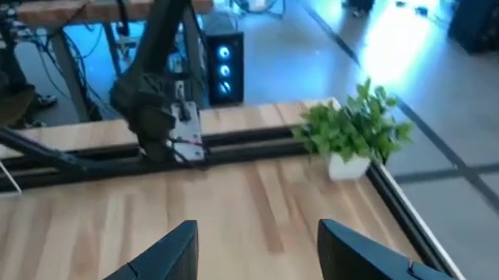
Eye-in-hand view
The small green plant at x=352, y=130 is located 426 millimetres from the end effector's fingertips.
